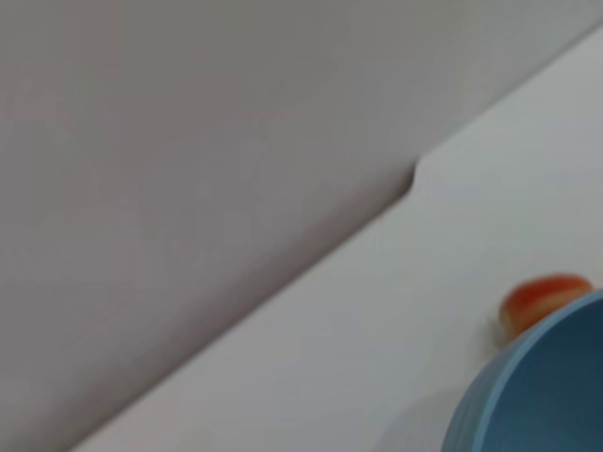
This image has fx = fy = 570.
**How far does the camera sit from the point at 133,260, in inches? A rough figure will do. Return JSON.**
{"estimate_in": 13}

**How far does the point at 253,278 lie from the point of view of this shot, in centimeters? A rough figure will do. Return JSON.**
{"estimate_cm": 40}

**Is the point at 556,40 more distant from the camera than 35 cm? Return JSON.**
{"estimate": true}

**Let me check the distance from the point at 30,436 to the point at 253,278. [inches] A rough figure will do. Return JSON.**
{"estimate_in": 6}

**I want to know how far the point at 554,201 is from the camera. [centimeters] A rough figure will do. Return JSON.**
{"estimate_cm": 40}

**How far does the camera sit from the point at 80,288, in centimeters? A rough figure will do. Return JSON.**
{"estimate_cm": 30}

